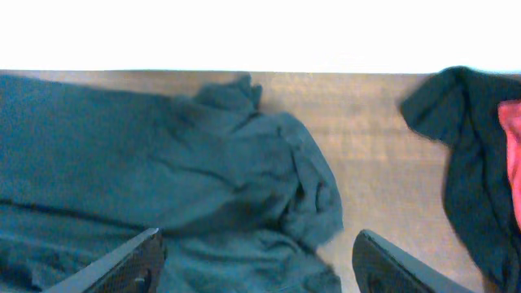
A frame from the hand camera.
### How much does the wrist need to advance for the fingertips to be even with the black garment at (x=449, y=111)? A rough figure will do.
Still 28 cm.

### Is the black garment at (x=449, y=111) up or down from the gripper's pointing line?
You'd move down.

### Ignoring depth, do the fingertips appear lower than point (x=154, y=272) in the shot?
No.

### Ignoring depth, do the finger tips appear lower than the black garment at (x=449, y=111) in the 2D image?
Yes.

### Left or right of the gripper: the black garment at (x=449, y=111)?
The answer is right.

